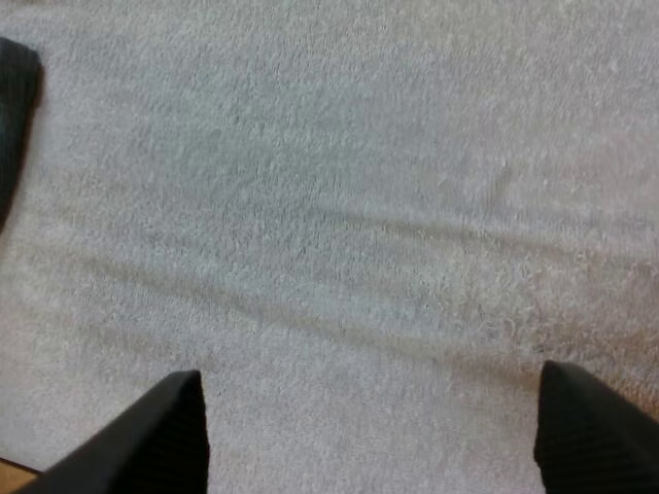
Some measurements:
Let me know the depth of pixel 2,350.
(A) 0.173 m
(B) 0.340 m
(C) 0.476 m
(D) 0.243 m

C

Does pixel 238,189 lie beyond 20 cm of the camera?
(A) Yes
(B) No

A

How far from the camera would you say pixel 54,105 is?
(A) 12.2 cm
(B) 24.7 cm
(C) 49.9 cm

C

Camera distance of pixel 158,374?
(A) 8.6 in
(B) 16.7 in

B

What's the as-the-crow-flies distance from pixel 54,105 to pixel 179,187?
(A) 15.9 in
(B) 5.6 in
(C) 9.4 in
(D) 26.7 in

B

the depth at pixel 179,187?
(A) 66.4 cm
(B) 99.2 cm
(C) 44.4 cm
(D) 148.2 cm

C

